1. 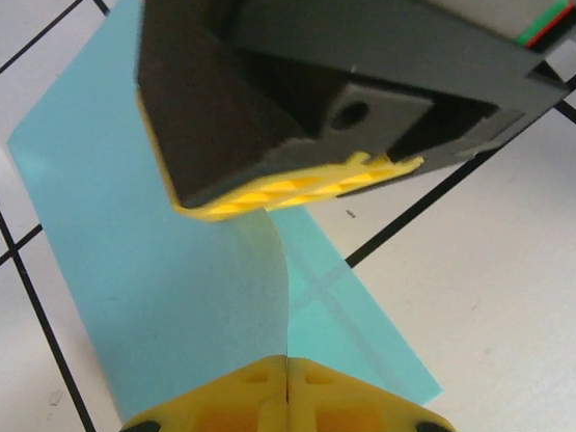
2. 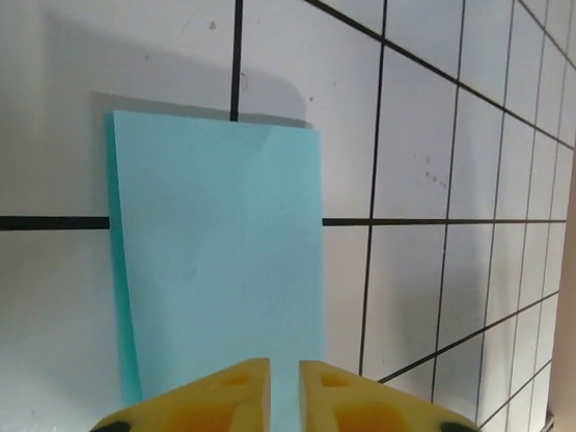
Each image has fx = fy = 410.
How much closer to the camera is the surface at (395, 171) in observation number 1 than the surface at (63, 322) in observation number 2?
0.036 meters
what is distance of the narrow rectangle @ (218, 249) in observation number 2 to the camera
0.159 meters
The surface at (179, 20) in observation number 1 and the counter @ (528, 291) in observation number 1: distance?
0.120 meters
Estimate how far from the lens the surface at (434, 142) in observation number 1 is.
0.073 meters
